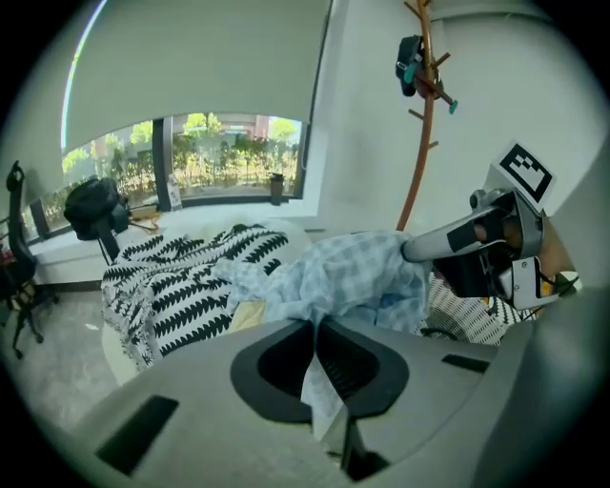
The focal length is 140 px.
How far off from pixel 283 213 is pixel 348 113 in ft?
2.224

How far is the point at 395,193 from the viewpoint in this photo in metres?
1.045

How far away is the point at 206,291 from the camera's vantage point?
344 mm

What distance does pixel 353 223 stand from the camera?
1022mm

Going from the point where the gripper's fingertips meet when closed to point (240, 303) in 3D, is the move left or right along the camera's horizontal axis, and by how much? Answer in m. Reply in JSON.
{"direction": "left", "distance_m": 0.168}

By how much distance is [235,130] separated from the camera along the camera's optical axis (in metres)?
0.699

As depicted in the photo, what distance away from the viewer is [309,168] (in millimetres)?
871

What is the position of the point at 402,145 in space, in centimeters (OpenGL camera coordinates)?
(70.0, 76.0, -85.2)

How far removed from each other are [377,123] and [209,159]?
1.088 metres

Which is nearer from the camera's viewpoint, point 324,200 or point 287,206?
point 324,200

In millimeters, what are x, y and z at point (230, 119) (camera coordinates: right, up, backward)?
(-479, 767, -647)

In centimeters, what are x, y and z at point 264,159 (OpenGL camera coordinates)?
(-30.1, 58.1, -86.7)

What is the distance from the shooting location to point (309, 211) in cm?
89.9

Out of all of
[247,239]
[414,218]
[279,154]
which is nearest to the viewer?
[247,239]

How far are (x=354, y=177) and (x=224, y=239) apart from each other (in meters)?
0.798

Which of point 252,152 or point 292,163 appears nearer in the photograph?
point 252,152

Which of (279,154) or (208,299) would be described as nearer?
(208,299)

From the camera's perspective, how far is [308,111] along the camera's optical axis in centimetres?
69.7

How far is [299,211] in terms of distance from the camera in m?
0.882

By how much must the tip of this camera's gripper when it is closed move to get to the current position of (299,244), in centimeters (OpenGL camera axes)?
(-4.4, 6.0, -43.0)

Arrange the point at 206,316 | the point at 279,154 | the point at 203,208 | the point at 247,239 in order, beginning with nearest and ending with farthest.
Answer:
the point at 206,316 → the point at 247,239 → the point at 203,208 → the point at 279,154

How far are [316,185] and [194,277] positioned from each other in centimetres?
74.7

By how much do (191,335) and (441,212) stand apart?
1659mm

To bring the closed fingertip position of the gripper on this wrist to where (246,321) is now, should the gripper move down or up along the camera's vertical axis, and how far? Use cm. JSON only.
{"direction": "down", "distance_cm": 11.3}

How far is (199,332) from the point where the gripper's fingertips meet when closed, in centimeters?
35.3

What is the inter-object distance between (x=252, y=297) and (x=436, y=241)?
35.4 cm

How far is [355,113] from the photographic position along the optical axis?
2.079 feet
